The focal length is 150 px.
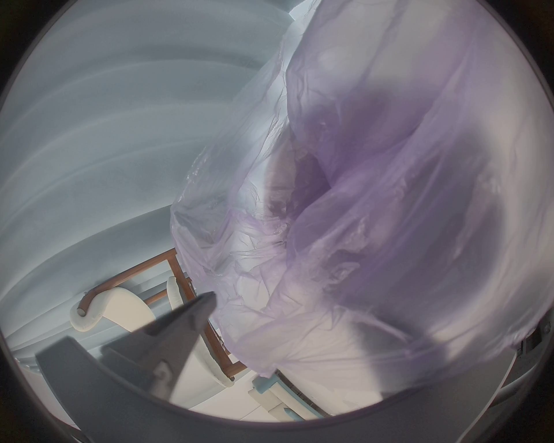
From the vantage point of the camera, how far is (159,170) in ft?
0.910

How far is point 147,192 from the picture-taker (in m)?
0.266

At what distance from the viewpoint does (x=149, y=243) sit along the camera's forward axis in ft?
1.162

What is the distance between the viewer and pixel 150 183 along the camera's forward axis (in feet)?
0.881

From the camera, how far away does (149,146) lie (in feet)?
0.824

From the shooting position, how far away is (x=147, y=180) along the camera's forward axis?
264 millimetres

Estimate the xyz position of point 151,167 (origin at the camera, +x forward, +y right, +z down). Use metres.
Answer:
(0.265, -0.280, -0.120)

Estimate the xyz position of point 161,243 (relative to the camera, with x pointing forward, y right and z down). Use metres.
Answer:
(0.378, -0.343, 0.066)

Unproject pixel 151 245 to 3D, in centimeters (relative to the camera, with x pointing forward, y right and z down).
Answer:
(35.8, -36.6, 6.9)

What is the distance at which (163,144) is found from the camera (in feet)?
0.885

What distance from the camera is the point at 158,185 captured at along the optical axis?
28.1cm

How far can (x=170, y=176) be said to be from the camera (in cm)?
29.6
